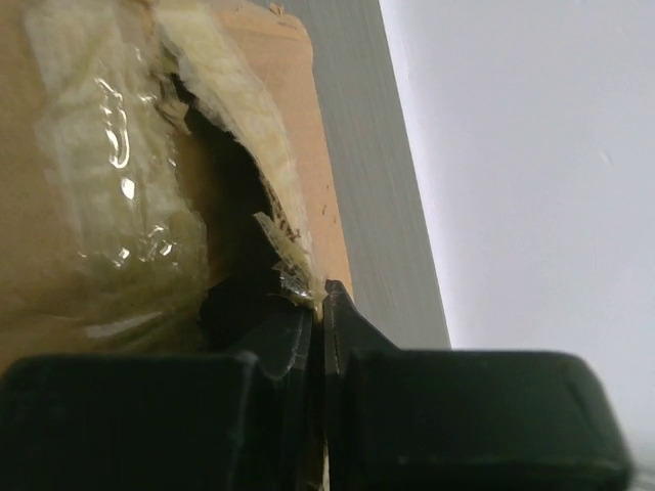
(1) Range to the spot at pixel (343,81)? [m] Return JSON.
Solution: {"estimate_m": 0.382}
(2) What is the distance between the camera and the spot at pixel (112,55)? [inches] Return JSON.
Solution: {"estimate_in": 3.1}
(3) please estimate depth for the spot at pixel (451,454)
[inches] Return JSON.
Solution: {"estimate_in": 1.2}
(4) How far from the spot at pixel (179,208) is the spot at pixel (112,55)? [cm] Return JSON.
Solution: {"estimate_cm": 3.3}
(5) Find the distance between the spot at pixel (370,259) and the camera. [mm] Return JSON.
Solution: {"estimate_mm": 422}
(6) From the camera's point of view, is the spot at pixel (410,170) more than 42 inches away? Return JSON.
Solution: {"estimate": false}
